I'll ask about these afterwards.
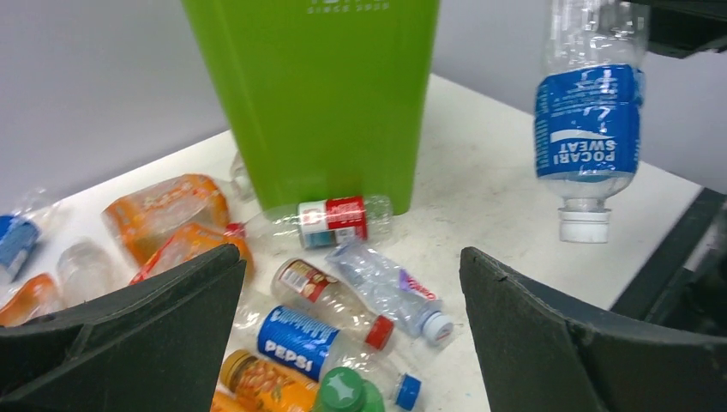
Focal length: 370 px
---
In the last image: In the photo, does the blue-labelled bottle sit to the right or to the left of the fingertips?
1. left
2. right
2
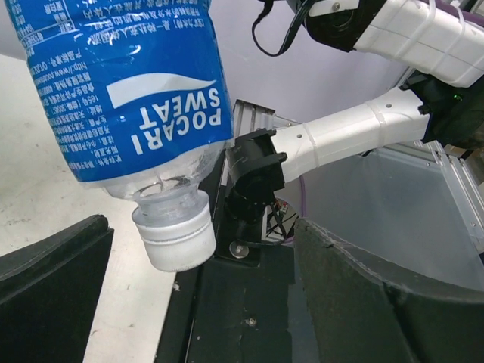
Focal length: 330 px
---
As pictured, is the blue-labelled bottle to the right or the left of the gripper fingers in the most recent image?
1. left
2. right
1
